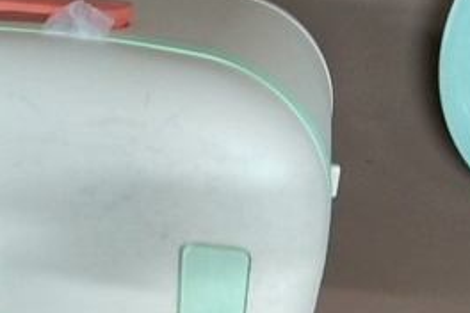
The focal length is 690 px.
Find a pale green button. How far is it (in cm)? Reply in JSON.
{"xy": [216, 272], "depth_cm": 25.2}
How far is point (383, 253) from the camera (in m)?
0.45
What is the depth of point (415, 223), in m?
0.44
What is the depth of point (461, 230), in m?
0.44
